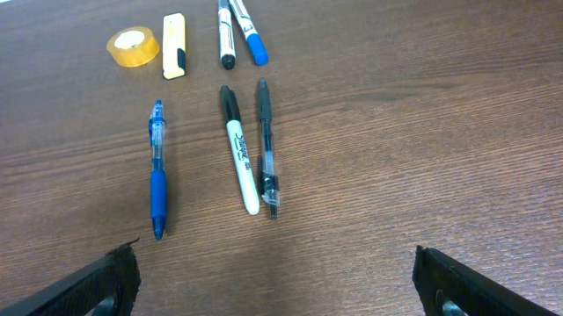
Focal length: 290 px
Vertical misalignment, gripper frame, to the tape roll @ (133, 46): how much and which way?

It's 2.1 inches up.

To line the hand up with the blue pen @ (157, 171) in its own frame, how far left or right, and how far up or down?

Move the gripper 3.9 inches left and 1.4 inches down.

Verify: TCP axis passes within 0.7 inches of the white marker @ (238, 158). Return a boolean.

false

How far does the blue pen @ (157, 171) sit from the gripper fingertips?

About 6.6 inches.

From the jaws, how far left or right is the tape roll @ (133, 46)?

It's 6.6 inches left.

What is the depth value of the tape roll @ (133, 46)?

Around 12.7 inches.

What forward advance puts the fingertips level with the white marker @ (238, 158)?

5.2 inches from the fingertips.

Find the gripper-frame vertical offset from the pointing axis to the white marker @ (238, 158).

Move 0.9 inches down.

